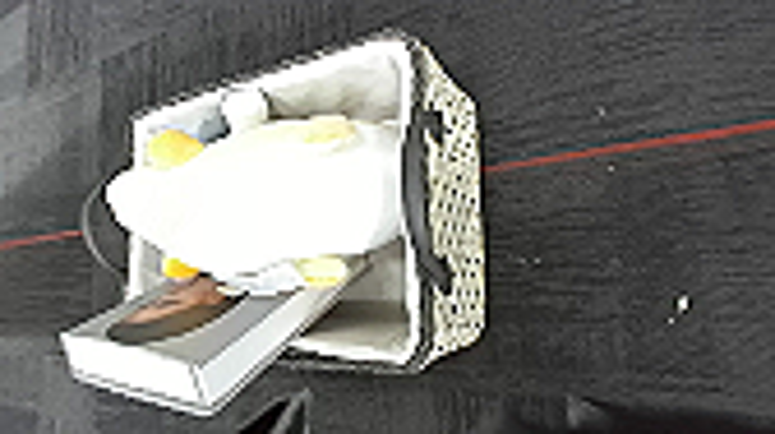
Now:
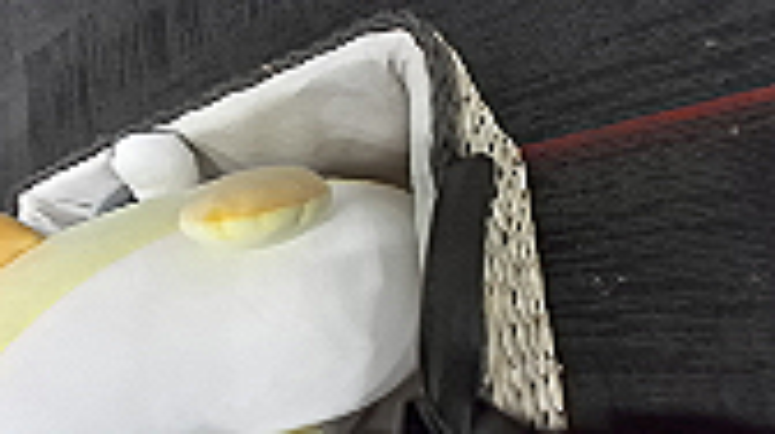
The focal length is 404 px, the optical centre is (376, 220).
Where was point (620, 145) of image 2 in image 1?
[542, 172]
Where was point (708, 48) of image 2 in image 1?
[600, 115]
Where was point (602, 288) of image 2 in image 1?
[524, 266]
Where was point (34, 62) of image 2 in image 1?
[110, 65]
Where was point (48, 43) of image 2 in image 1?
[124, 51]
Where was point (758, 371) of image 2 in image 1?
[612, 321]
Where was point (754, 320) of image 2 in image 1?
[612, 289]
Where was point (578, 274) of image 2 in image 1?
[511, 256]
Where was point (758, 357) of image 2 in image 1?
[612, 313]
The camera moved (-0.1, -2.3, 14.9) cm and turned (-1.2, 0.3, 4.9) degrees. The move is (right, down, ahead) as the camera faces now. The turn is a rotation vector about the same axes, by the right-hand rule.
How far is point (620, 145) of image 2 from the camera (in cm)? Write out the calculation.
Same point in image 1: (542, 172)
Lens distortion: small
Without the rotation = (542, 172) rotated by (1.2, -0.3, -4.9) degrees = (535, 150)
Shift in x = 535 - 620 = -85 px
Pixels from centre = 535 - 376 = 159 px
Depth = (focal length × move right - pixels from centre × move ahead) / shift = (404 × (-0.1) - 159 × 14.9) / (-85) = (-40.4 - 2369.1) / (-85) = -2409.5 / (-85) = 28.3 cm
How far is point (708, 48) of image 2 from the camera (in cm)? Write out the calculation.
Same point in image 1: (600, 115)
Lens distortion: small
Without the rotation = (600, 115) rotated by (1.2, -0.3, -4.9) degrees = (588, 87)
Shift in x = 588 - 708 = -120 px
Pixels from centre = 588 - 376 = 212 px
Depth = (focal length × move right - pixels from centre × move ahead) / shift = (404 × (-0.1) - 212 × 14.9) / (-120) = (-40.4 - 3158.8) / (-120) = -3199.2 / (-120) = 26.7 cm
